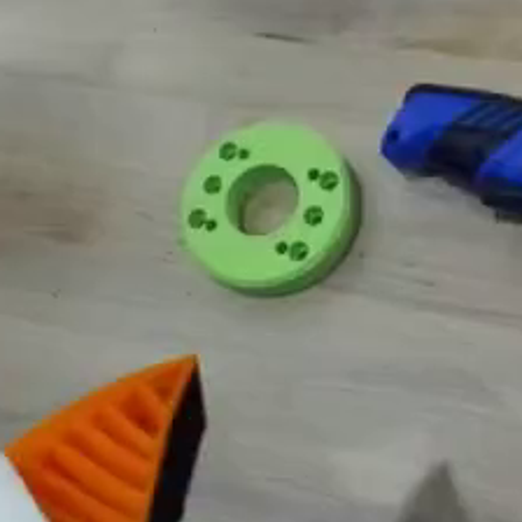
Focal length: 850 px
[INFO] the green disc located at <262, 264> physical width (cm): 9
